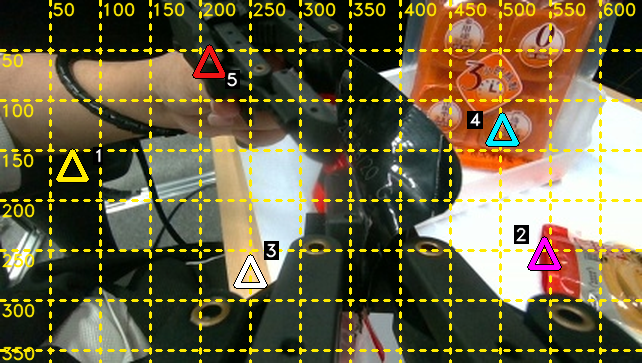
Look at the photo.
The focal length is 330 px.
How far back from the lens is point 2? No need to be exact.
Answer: 11 inches
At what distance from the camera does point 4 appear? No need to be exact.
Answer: 14 inches
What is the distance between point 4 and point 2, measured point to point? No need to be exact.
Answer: 5 inches
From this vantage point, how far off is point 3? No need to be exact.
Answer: 12 inches
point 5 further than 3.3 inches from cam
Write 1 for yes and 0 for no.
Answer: 1
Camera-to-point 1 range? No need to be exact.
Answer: 16 inches
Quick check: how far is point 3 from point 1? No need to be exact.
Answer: 11 inches
